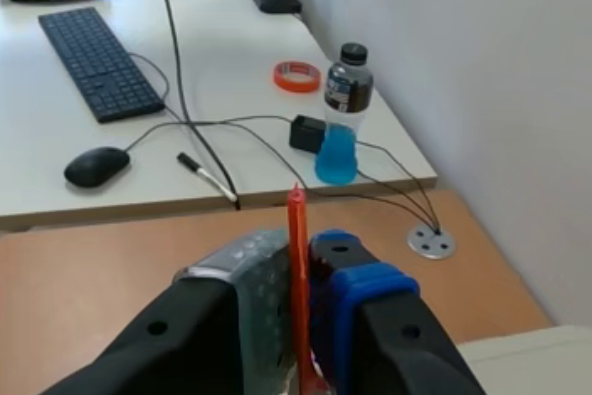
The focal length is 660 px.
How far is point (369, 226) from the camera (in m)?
1.01
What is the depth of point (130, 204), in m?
0.94
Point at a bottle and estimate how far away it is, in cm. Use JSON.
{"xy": [348, 84], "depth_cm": 94.2}
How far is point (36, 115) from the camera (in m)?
1.07
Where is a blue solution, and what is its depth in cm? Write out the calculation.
Pixel: (337, 163)
Edge pixels: (335, 125), (335, 184)
Apparent span = 184 - 125 = 59 px
Real span ≈ 9.3 cm
Distance = focal length × real span / apparent span = 660 × 9.3 / 59 = 104.0 cm
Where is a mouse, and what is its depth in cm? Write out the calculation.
Pixel: (91, 168)
Edge pixels: (71, 183), (121, 149)
Apparent span = √((121 - 71)² + (183 - 149)²) = 60 px
Real span ≈ 9.1 cm
Distance = focal length × real span / apparent span = 660 × 9.1 / 60 = 100.1 cm
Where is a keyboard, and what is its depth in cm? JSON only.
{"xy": [116, 93], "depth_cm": 112.4}
